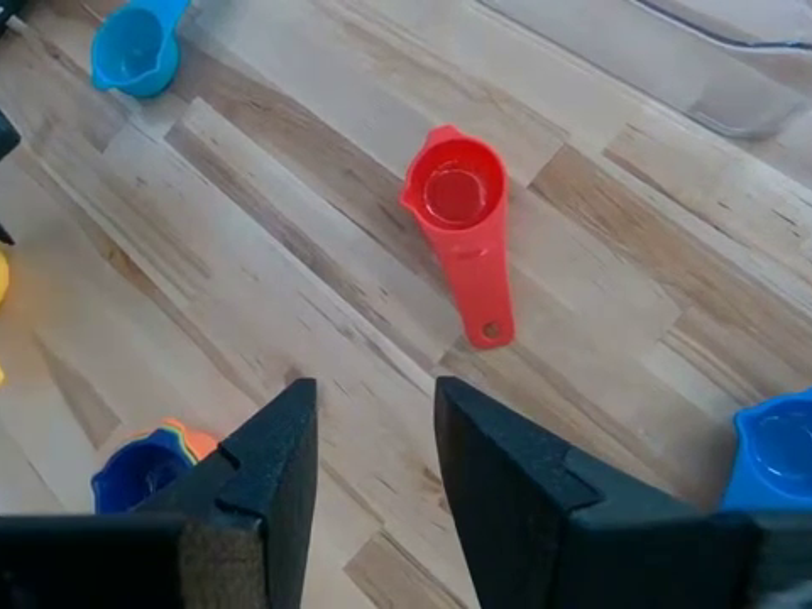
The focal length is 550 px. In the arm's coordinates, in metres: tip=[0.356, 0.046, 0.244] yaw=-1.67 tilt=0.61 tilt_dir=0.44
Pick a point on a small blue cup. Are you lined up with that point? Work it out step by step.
Small blue cup: pixel (137, 49)
Spot straight below the gripper: (484, 394)
Gap right in the image ≈ -0.251 m
Gap up in the image ≈ 0.270 m
Image right, in the arm's axes = (cos(yaw), sin(yaw)) = (cos(-1.67), sin(-1.67)) = (-0.099, -0.995)
Image up, in the arm's axes = (-sin(yaw), cos(yaw)) = (0.995, -0.099)
Move = gap right × image right + gap up × image up = -0.251 × (-0.099, -0.995) + 0.270 × (0.995, -0.099) = (0.293, 0.223) m
Goal = tip + move = (0.356, 0.046) + (0.293, 0.223) = (0.649, 0.269) m
Length of the move = √(0.293² + 0.223²) = 0.368 m
Lined up (within 0.02 m)? 0.368 ≥ 0.02, so no
